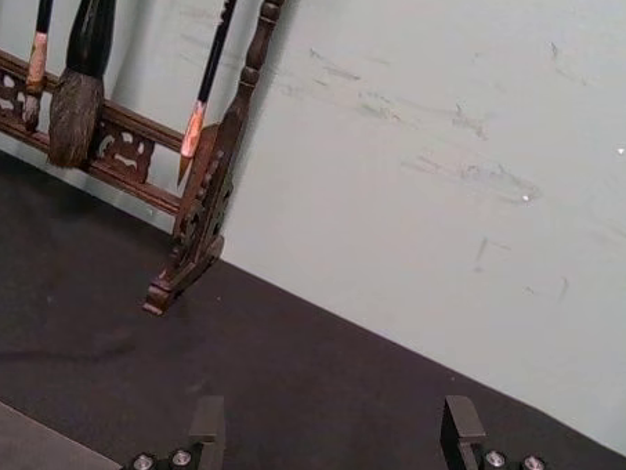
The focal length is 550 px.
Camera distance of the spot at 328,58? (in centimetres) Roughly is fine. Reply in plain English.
From where the picture was taken, the spot at 328,58 is about 37 centimetres away.
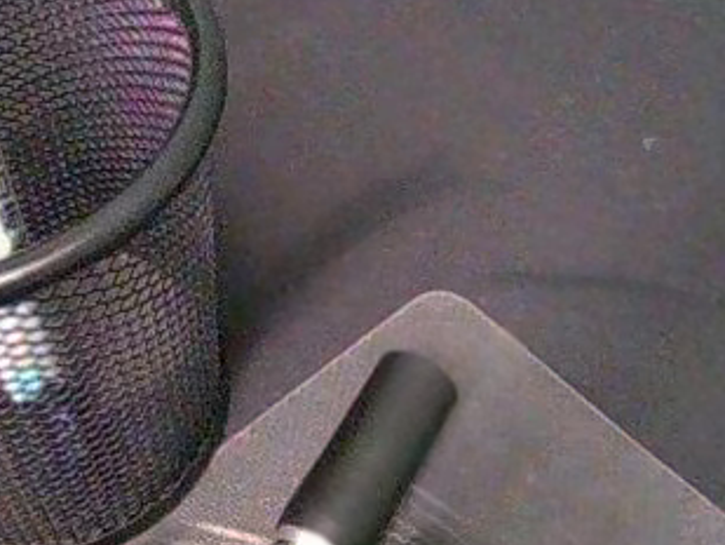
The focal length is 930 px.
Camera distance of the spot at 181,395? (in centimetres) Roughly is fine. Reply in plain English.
From where the picture was taken, the spot at 181,395 is about 17 centimetres away.
